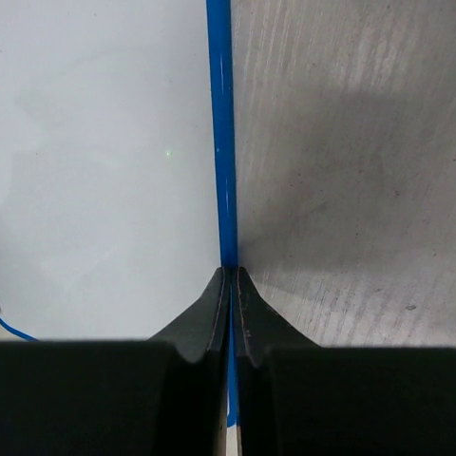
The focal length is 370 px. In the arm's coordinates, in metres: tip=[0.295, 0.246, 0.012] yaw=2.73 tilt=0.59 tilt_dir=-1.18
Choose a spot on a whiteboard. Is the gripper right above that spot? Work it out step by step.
Whiteboard: pixel (72, 161)
Spot straight below the gripper: (237, 269)
Error right in the picture: about -0.084 m
Error up in the picture: about 0.035 m
Picture right, in the arm's axes = (cos(yaw), sin(yaw)) = (cos(2.73), sin(2.73)) = (-0.916, 0.400)
Picture up, in the arm's axes = (-sin(yaw), cos(yaw)) = (-0.400, -0.916)
Move = error right * picture right + error up * picture up = -0.084 * (-0.916, 0.400) + 0.035 * (-0.400, -0.916) = (0.063, -0.066) m
Goal = tip + move = (0.295, 0.246) + (0.063, -0.066) = (0.358, 0.180) m
Distance to move = sqrt(0.063^2 + (-0.066)^2) = 0.091 m
Lined up (within 0.02 m)? 0.091 >= 0.02, so no
